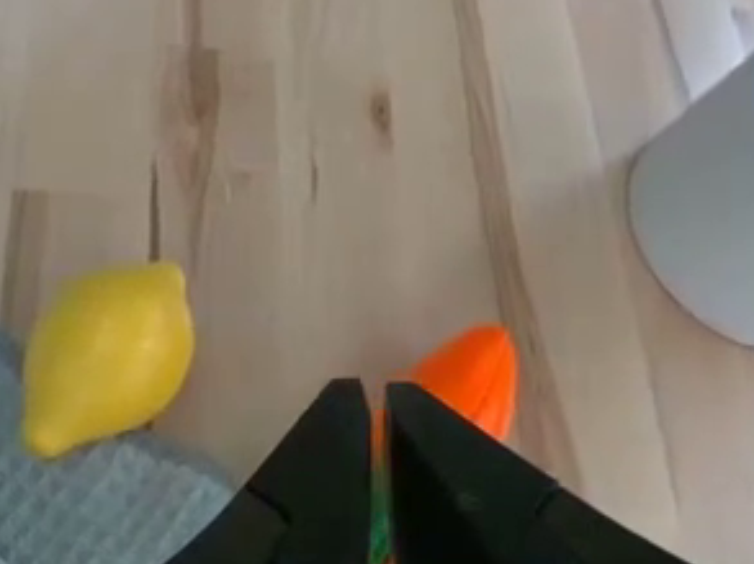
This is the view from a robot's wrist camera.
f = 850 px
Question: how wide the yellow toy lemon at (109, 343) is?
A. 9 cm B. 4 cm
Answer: B

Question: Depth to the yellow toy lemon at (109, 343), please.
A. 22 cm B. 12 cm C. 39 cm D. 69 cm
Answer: A

